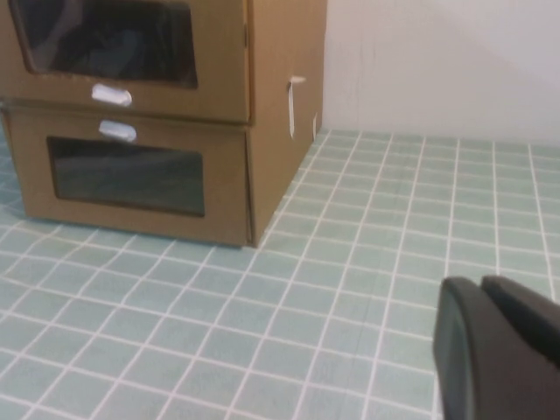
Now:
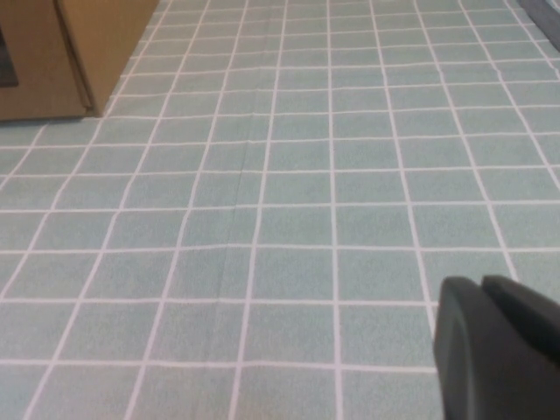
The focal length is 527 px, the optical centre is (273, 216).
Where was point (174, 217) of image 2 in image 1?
[306, 353]
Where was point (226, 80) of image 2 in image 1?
[358, 233]
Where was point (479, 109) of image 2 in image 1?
out of view
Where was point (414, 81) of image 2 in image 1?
[524, 268]
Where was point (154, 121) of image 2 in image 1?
[297, 260]
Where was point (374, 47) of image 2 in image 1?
[492, 226]
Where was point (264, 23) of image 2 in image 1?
[397, 182]
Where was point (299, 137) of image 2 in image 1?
[415, 302]
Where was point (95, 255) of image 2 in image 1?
[244, 373]
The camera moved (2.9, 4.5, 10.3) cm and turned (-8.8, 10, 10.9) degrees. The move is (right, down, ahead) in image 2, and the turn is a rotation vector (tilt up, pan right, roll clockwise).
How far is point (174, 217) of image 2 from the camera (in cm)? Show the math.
In image 1: (306, 353)
Lens distortion: small
Corrected for the turn = (306, 353) rotated by (8.8, -10, -10.9) degrees = (232, 270)
Shift in x = 232 - 174 = 58 px
Pixels from centre = 232 - 273 = -41 px
Depth = (focal length · move right - pixels from centre · move ahead) / shift = (527 · 2.9 - (-41) · 10.3) / 58 = (1528.3 - (-422.3)) / 58 = 1950.6 / 58 = 33.6 cm
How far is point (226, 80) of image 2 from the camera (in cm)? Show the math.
In image 1: (358, 233)
Lens distortion: small
Corrected for the turn = (358, 233) rotated by (8.8, -10, -10.9) degrees = (260, 145)
Shift in y = 145 - 80 = 65 px
Pixels from centre = 145 - 216 = -71 px
Depth = (focal length · move down - pixels from centre · move ahead) / shift = (527 · 4.5 - (-71) · 10.3) / 65 = (2371.5 - (-731.3)) / 65 = 3102.8 / 65 = 47.7 cm
